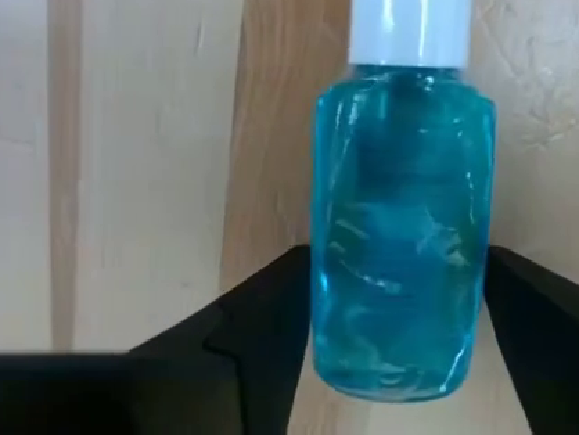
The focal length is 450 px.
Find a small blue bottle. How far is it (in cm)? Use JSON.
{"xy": [398, 214], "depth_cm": 7.8}
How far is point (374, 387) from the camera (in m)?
0.084
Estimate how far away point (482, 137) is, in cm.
7.8
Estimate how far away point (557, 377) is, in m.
0.074
